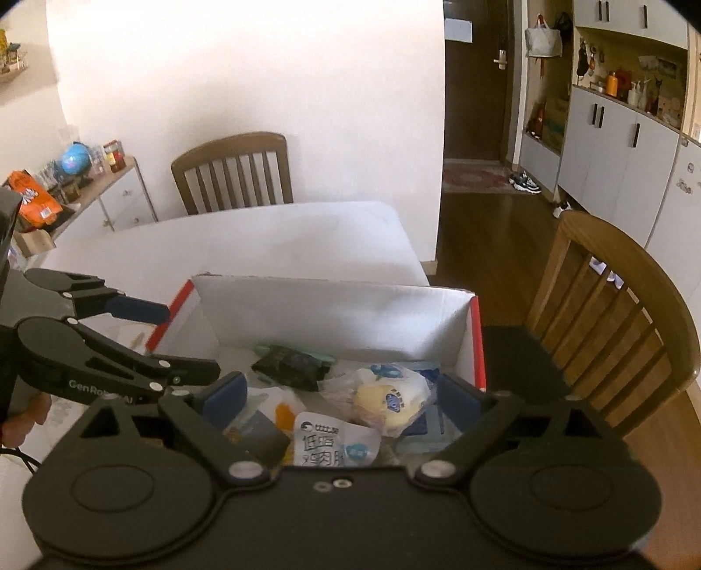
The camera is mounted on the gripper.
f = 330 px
From where the picture was taken, point (495, 418) is about 73 mm away.
Of point (502, 400) and point (94, 193), the more remote from the camera is point (94, 193).
Point (497, 94) has a depth from the camera of 2255 mm.
From the lens, point (218, 146) is about 1063 mm away.
Point (288, 423) has a depth from the camera of 270 mm.
Point (146, 432) and point (502, 400) are 101 mm apart.
Point (146, 432) is at a depth of 72 mm.
The segment joining point (94, 193) and point (495, 418) has a length of 1386 mm.
